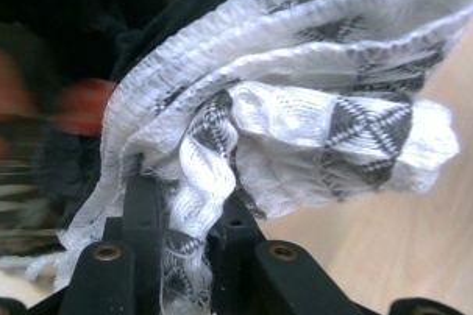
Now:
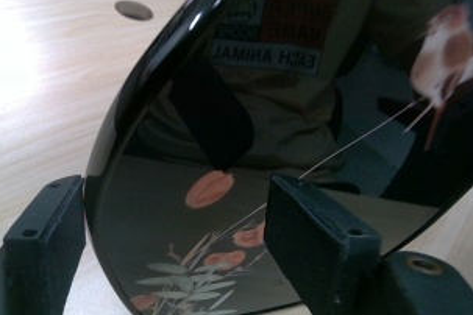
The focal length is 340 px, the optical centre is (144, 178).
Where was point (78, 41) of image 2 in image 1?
out of view
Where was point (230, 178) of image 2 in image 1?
out of view
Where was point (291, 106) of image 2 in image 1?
out of view
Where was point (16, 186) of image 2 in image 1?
out of view
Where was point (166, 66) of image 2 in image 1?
moved
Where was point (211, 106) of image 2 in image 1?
out of view
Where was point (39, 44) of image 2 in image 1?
out of view
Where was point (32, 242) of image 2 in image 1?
on the gripper
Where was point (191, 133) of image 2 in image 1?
out of view
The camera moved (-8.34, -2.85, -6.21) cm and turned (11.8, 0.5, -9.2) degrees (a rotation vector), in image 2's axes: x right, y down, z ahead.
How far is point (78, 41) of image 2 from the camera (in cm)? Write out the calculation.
In image 1: out of view, so can't triangulate
Depth: about 34.7 cm
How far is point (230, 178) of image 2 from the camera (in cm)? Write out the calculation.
In image 1: out of view, so can't triangulate
Depth: about 10.3 cm
